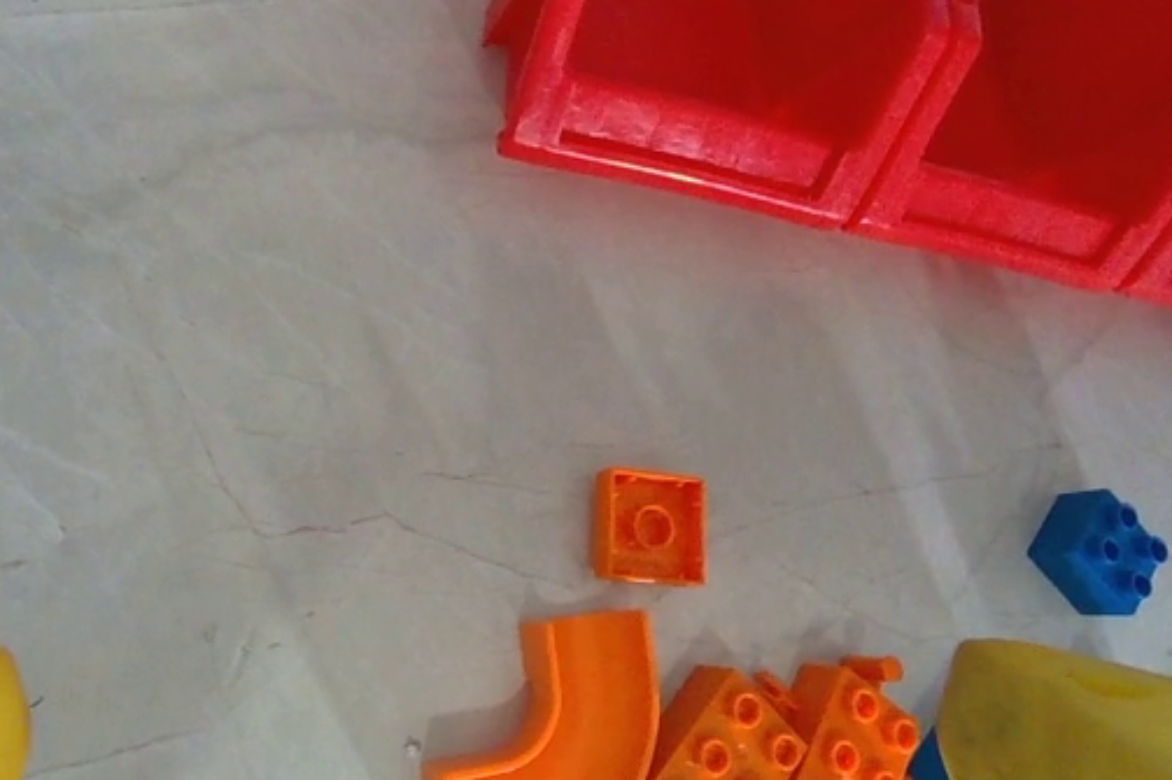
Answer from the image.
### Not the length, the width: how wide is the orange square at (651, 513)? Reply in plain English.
From the image, the width of the orange square at (651, 513) is estimated at 3.3 cm.

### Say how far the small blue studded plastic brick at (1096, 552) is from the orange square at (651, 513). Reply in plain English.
The distance separating the small blue studded plastic brick at (1096, 552) and the orange square at (651, 513) is roughly 16.5 cm.

